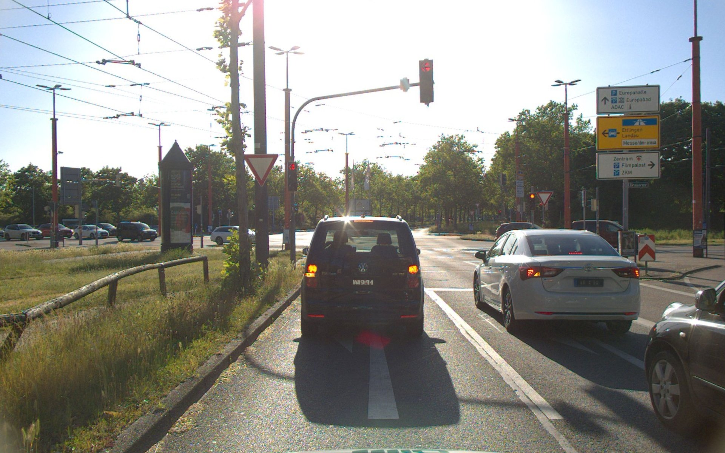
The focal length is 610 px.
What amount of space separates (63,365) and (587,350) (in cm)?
580

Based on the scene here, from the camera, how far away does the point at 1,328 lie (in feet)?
16.6

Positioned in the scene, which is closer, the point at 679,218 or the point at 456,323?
the point at 456,323

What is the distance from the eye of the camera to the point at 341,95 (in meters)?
17.7

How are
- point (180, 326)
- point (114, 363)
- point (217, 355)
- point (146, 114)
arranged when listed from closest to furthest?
point (114, 363), point (217, 355), point (180, 326), point (146, 114)

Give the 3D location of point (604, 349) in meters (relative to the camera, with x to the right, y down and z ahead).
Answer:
(2.96, 1.51, 7.63)

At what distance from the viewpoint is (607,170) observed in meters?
22.4

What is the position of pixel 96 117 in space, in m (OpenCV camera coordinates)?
(-9.82, -3.60, 22.00)

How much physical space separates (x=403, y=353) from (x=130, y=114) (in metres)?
17.4

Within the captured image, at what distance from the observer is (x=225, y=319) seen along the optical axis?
8446 mm

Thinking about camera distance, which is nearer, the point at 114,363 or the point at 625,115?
the point at 114,363

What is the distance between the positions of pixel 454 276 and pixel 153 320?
12146 millimetres

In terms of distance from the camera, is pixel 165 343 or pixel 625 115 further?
pixel 625 115

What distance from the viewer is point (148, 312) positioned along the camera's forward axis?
323 inches

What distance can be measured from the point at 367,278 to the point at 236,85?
19.7 ft

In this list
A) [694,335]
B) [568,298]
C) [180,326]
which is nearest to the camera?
[694,335]

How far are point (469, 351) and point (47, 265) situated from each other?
16.7 metres

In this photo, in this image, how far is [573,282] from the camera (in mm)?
8242

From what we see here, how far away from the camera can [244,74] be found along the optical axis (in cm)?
1238

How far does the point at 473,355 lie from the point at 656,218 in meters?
68.5

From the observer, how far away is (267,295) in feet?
39.2

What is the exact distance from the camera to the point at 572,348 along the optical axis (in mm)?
7724

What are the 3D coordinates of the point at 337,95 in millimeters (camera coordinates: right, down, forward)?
(-914, -3524, 17709)
